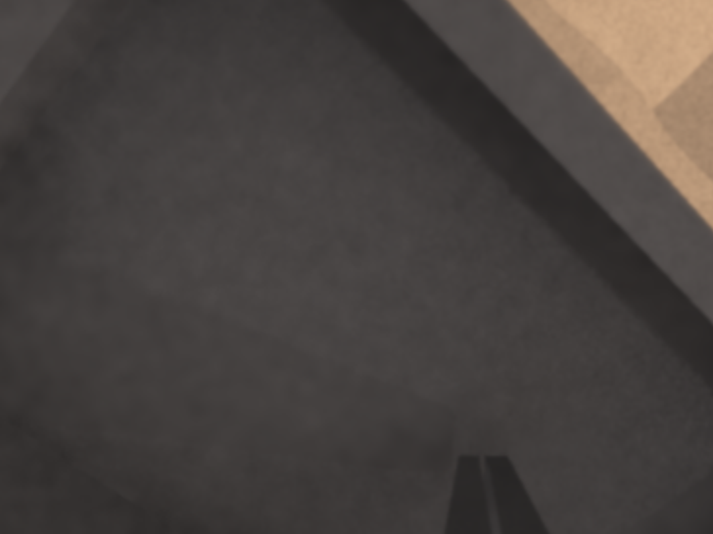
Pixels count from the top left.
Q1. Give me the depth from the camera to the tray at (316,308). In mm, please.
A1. 89mm.

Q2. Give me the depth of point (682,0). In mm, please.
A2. 73mm.

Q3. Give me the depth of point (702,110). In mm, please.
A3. 78mm.

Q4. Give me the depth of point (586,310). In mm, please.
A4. 86mm.

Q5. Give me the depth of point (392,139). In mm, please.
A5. 79mm.

